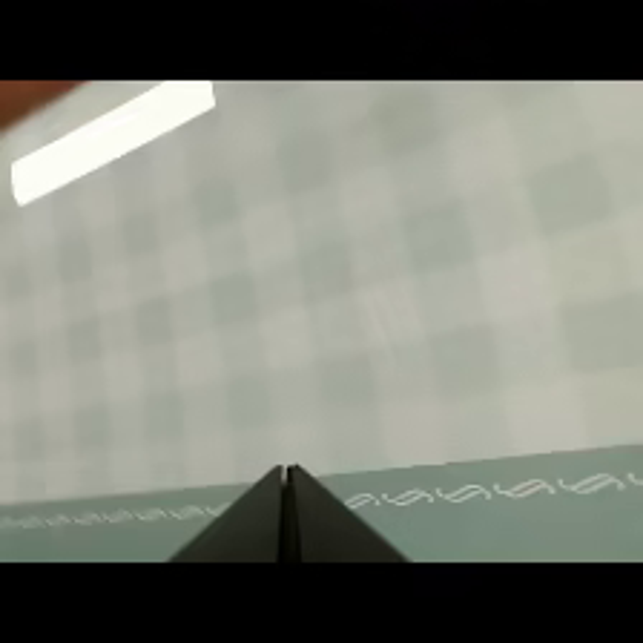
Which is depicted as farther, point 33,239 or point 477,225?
point 33,239

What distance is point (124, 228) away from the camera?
1.817 ft

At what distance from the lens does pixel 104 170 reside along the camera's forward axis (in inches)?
22.44

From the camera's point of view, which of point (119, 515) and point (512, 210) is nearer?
point (512, 210)

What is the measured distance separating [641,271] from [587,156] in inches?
2.80

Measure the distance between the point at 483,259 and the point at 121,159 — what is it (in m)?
0.322

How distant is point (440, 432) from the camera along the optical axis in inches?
16.10

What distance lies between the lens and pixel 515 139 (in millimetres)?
389

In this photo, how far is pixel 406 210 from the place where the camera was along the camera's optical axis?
0.428 meters

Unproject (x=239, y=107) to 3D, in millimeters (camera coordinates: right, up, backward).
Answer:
(-30, 189, -498)

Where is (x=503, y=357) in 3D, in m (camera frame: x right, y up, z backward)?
(0.133, 0.000, -0.391)

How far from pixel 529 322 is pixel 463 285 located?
4.5cm

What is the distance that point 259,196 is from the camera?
0.484 meters

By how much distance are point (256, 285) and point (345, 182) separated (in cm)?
9.8

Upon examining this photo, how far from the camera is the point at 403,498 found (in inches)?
16.50

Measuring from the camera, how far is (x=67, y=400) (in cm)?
58.6

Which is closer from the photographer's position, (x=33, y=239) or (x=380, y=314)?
(x=380, y=314)

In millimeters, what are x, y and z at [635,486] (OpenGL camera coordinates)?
(191, -69, -354)

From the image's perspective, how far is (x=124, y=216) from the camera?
555 mm

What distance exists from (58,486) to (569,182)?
1.549 feet

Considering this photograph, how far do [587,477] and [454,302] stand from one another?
4.93 inches
